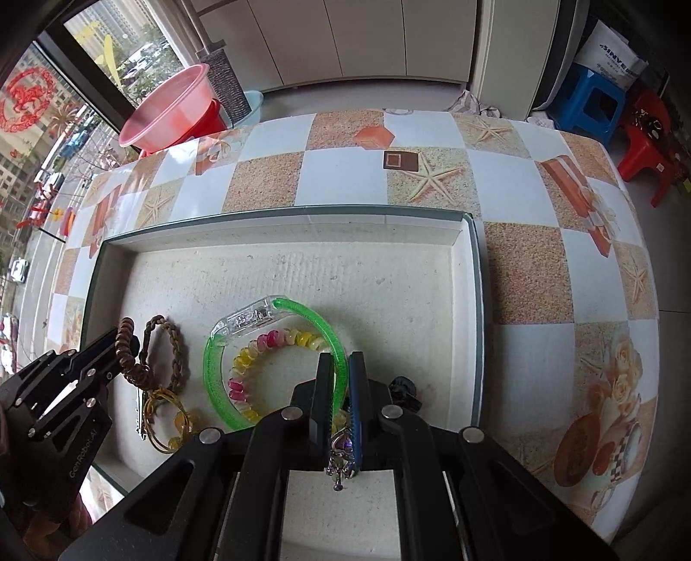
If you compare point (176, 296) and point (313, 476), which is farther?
point (176, 296)

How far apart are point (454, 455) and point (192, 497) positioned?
7.0cm

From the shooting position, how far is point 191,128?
0.608 meters

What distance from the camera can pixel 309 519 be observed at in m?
0.117

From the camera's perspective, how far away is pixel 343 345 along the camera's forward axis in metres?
0.142

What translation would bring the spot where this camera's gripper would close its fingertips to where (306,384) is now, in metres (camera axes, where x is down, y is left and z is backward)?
(-0.001, 0.014, 0.028)

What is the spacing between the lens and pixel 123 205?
22.4cm

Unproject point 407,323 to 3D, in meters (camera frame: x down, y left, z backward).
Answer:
(0.015, -0.037, -0.139)

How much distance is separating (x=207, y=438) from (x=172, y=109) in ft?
2.665

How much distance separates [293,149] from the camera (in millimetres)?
192

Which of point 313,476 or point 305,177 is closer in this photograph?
point 313,476

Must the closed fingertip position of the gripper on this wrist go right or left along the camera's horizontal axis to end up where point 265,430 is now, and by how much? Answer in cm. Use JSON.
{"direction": "left", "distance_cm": 2.3}

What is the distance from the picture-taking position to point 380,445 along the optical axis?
6.7cm

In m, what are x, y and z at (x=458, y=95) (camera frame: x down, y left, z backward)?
(-0.914, -0.550, -0.868)

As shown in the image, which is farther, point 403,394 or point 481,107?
point 481,107

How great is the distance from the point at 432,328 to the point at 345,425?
0.068 meters

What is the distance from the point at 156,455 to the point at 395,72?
1376mm

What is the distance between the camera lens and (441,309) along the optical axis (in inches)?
5.44

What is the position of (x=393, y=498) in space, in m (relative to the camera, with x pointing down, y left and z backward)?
(0.114, -0.031, -0.114)

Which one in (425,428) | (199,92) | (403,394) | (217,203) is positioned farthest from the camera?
(199,92)

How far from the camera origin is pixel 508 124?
6.66 inches

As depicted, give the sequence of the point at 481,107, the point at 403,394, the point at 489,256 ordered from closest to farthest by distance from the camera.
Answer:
1. the point at 403,394
2. the point at 489,256
3. the point at 481,107

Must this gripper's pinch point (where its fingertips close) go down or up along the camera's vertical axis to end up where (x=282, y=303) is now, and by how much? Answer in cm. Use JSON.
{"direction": "up", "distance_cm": 3.2}

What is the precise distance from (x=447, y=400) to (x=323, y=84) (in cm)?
141.2

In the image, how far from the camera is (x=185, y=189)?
206mm

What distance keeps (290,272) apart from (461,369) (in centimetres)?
11.1

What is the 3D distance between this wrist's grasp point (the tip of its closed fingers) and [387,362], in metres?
0.025
